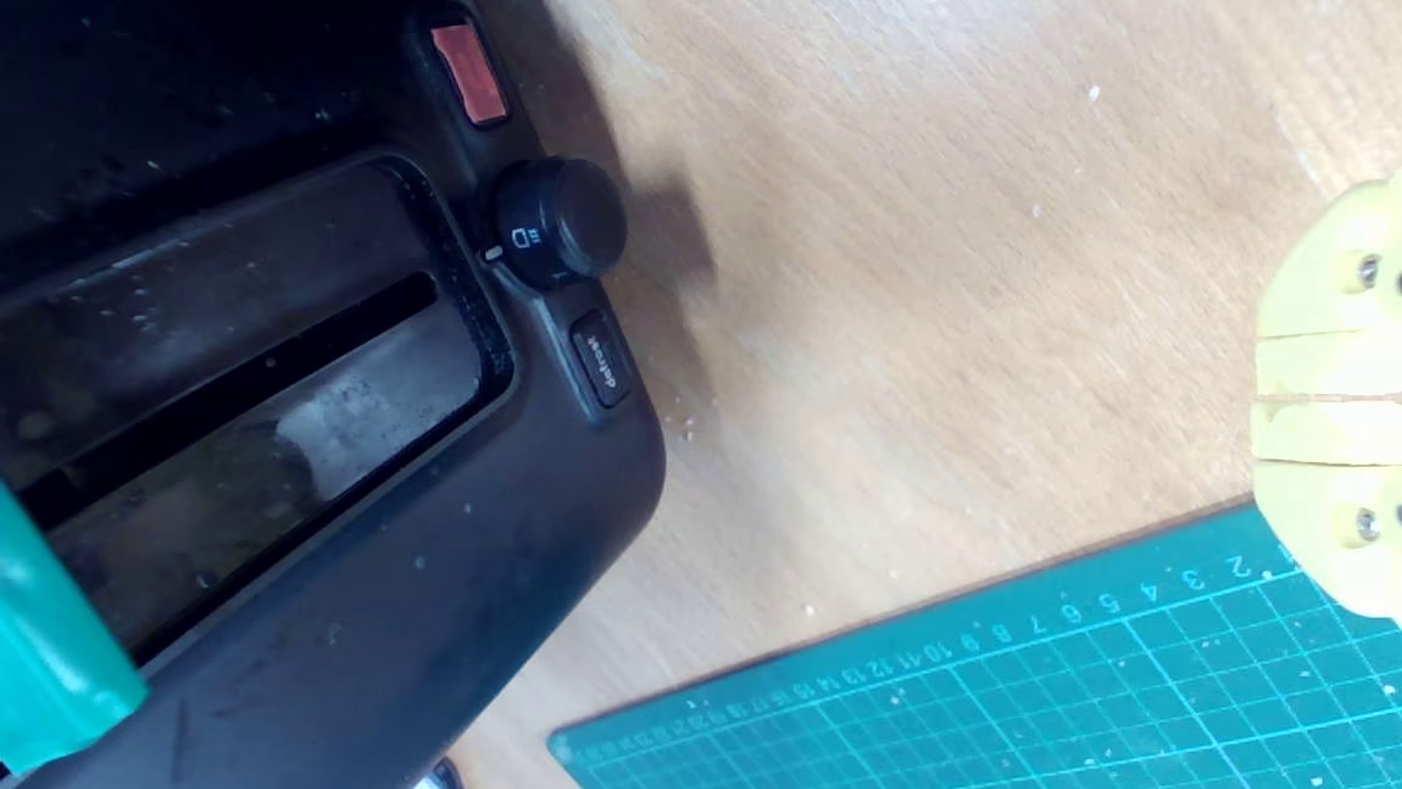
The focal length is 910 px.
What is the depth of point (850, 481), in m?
0.335
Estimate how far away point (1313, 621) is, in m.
0.280
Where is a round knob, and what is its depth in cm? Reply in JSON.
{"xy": [561, 203], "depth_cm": 24.6}
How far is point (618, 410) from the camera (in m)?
0.291
